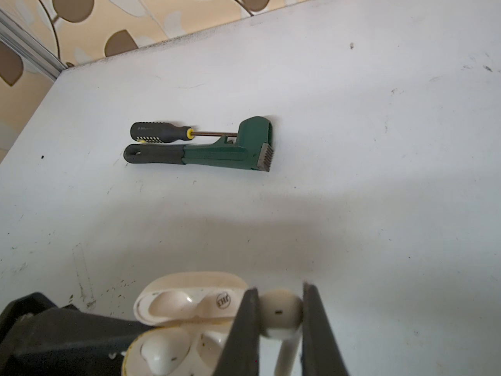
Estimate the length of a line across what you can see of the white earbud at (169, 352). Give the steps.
Actual size ≈ 1.6 cm
Edge pixels: (151, 334), (180, 363)
Apparent size = √((180 − 151)² + (363 − 334)²) = 41 px
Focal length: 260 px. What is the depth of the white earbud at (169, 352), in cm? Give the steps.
Distance = focal length × actual size ÷ apparent size = 260 × 1.6 ÷ 41 = 10.1 cm
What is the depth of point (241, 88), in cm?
39.4
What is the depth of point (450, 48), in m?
0.312
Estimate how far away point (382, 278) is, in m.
0.213
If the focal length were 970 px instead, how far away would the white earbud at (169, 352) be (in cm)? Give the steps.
Distance = focal length × actual size ÷ apparent size = 970 × 1.6 ÷ 41 = 37.9 cm
